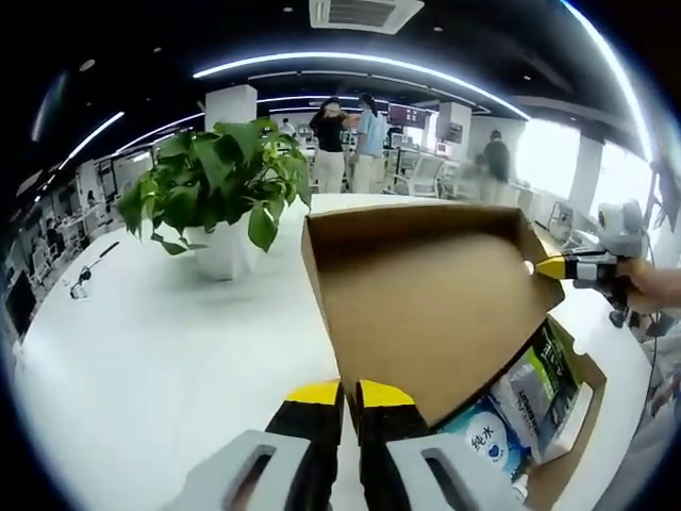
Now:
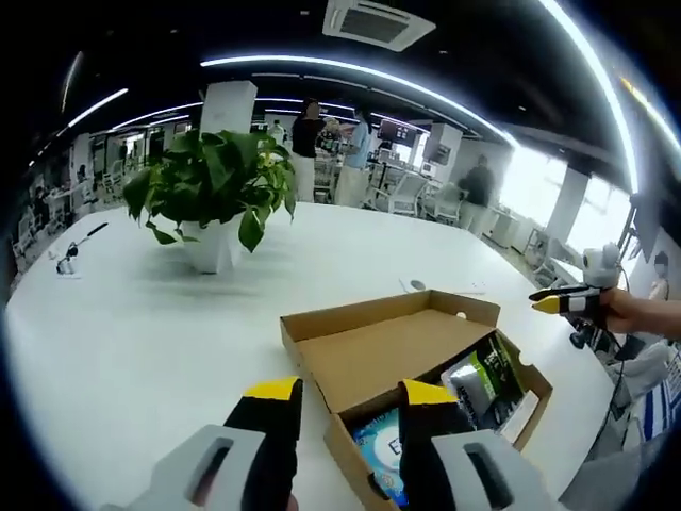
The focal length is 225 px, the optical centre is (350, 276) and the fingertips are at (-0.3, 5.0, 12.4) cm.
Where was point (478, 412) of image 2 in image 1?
[538, 416]
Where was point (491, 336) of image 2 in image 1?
[544, 325]
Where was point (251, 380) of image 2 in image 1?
[289, 385]
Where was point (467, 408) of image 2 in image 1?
[528, 414]
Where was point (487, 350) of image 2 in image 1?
[543, 342]
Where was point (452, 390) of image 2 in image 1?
[512, 395]
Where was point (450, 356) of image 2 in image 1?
[510, 356]
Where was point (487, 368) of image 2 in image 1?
[545, 364]
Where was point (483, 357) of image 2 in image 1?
[540, 351]
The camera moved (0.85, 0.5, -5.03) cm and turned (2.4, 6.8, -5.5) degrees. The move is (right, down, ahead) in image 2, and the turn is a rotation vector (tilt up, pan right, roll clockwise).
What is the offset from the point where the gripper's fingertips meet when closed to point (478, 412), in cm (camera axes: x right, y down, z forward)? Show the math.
In image 1: (538, 416)
Lens distortion: too large to triangulate
Depth ≈ 19.8 cm
Right of the camera ≈ 15.1 cm
Down from the camera ≈ 16.2 cm
Offset = (right, down, depth) - fingertips = (15.1, 16.2, 19.8) - (-0.3, 5.0, 12.4) = (15.4, 11.2, 7.4) cm
Between the fingers? no
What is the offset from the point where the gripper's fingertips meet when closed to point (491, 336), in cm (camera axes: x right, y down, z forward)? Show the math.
In image 1: (544, 325)
Lens distortion: too large to triangulate
Depth ≈ 28.2 cm
Right of the camera ≈ 21.1 cm
Down from the camera ≈ 9.1 cm
Offset = (right, down, depth) - fingertips = (21.1, 9.1, 28.2) - (-0.3, 5.0, 12.4) = (21.4, 4.1, 15.8) cm
Between the fingers? no
